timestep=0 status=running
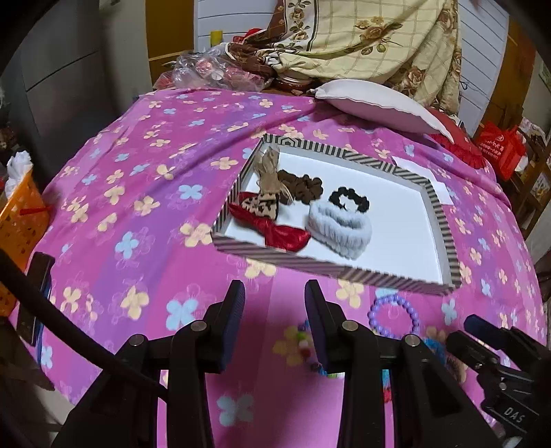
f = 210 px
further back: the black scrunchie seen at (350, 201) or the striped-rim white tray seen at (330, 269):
The black scrunchie.
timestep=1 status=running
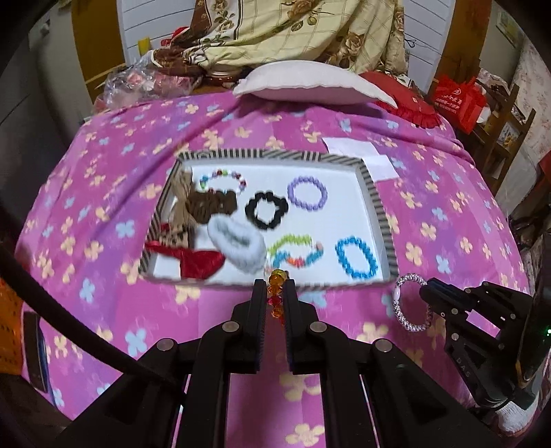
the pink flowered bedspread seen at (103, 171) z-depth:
36.2 centimeters.
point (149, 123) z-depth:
45.9 centimeters.
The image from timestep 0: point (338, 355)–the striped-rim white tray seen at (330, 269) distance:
16.1 centimeters.
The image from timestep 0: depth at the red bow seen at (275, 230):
24.3 centimeters.
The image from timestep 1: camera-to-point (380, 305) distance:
24.9 centimeters.
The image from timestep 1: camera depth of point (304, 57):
59.5 centimeters.
